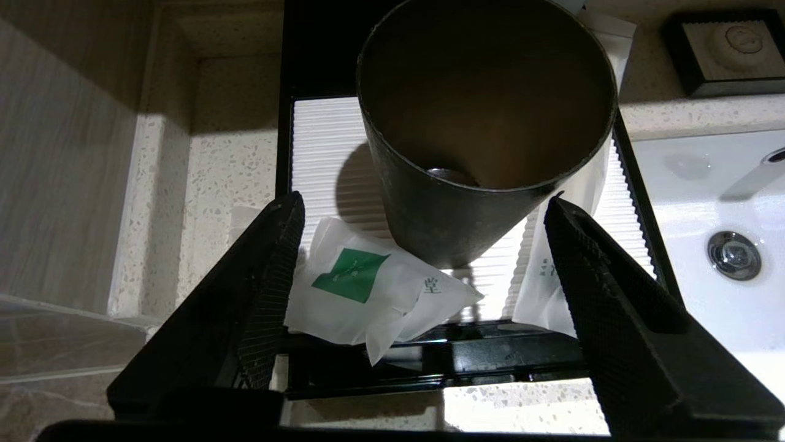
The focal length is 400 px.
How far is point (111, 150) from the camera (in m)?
0.24
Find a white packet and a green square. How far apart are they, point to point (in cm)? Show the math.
White packet: at (371, 296), depth: about 18.1 cm
Green square: at (347, 281), depth: about 18.7 cm
Offset across the image: about 1.3 cm
Depth offset = 18.7 - 18.1 = 0.6 cm
Total distance = sqrt(offset across the image^2 + depth offset^2) = sqrt(1.3^2 + 0.6^2) = 1.4 cm
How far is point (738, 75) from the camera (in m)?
0.33
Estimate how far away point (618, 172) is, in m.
0.25
